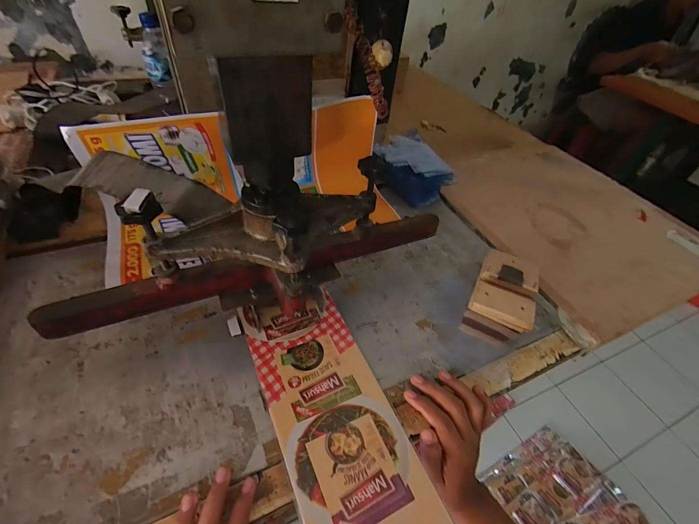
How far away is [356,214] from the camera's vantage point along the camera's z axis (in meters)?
0.399

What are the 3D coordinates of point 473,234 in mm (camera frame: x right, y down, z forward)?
(228, -51, 607)

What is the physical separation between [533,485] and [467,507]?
0.994 m

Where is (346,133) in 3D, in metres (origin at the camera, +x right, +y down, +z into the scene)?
(-0.005, -0.237, 0.610)

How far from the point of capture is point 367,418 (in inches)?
14.12

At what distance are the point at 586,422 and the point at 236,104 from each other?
5.567 ft

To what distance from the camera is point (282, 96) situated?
259 mm

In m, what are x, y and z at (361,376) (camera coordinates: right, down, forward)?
(0.014, 0.136, 0.391)

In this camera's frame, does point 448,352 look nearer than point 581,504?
Yes

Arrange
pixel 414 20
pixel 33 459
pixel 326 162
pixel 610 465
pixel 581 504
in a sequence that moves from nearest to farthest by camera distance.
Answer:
pixel 33 459 → pixel 326 162 → pixel 581 504 → pixel 610 465 → pixel 414 20

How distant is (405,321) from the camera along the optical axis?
0.459m

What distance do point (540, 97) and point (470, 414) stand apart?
107.15 inches

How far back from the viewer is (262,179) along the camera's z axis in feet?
1.001

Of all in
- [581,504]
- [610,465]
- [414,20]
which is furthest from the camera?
[414,20]

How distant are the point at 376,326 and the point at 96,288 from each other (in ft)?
1.260

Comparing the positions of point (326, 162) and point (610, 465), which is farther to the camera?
point (610, 465)

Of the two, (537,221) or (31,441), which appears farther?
(537,221)

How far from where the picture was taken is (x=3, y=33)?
1155 millimetres

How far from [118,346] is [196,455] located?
16.9cm

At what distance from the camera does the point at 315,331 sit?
430mm

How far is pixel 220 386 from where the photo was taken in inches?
14.64

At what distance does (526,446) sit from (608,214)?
3.192ft

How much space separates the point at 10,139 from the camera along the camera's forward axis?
0.663 meters
